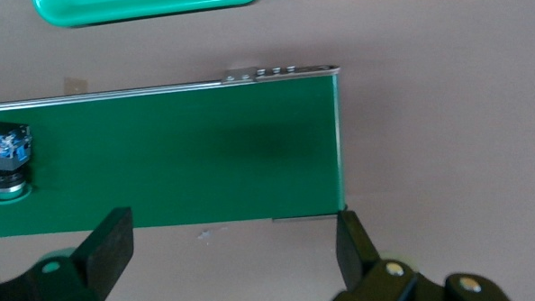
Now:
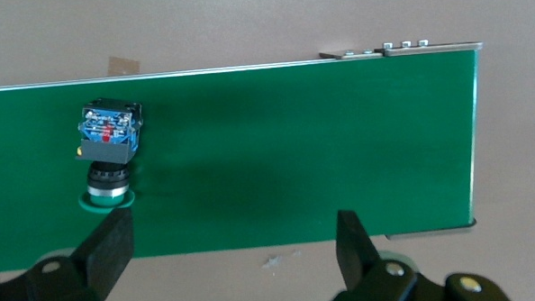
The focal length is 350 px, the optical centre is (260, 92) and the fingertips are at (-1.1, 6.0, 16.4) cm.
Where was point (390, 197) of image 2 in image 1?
[273, 190]
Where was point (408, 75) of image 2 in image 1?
[276, 96]
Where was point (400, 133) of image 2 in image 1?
[275, 142]
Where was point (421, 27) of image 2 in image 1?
[309, 44]
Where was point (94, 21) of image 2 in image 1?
[48, 50]
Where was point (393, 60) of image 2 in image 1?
[263, 85]
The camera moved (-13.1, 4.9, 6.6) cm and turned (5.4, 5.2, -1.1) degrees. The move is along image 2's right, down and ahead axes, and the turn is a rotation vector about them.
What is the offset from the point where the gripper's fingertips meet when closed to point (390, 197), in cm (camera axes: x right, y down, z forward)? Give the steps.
Same point in image 1: (273, 190)
Lens distortion: small
Corrected for the turn = (273, 190) rotated by (-5.4, -5.2, 1.1) degrees = (239, 227)
Shift in x = 239 - 390 = -151 px
Pixels from centre = 239 - 260 = -21 px
Depth = (focal length * move right - pixels from centre * move ahead) / shift = (350 * (-13.1) - (-21) * 6.6) / (-151) = (-4585 - (-138.6)) / (-151) = -4446.4 / (-151) = 29.4 cm
Right of the camera = (x - centre x) * depth / focal length = (390 - 260) * 29.4 / 350 = 10.9 cm
Down from the camera = (y - centre y) * depth / focal length = (197 - 92) * 29.4 / 350 = 8.8 cm
From the fingertips = (right, down, depth) - fingertips = (10.9, 8.8, 29.4) - (-1.1, 6.0, 16.4) = (12.0, 2.8, 13.0) cm
Between the fingers? no
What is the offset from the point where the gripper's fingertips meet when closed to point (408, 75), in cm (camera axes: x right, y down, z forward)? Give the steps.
Same point in image 1: (276, 96)
Lens distortion: small
Corrected for the turn = (276, 96) rotated by (-5.4, -5.2, 1.1) degrees = (244, 129)
Shift in x = 244 - 408 = -164 px
Pixels from centre = 244 - 260 = -16 px
Depth = (focal length * move right - pixels from centre * move ahead) / shift = (350 * (-13.1) - (-16) * 6.6) / (-164) = (-4585 - (-105.6)) / (-164) = -4479.4 / (-164) = 27.3 cm
Right of the camera = (x - centre x) * depth / focal length = (408 - 260) * 27.3 / 350 = 11.5 cm
Down from the camera = (y - centre y) * depth / focal length = (75 - 92) * 27.3 / 350 = -1.3 cm
From the fingertips = (right, down, depth) - fingertips = (11.5, -1.3, 27.3) - (-1.1, 6.0, 16.4) = (12.6, -7.3, 10.9) cm
Between the fingers? no
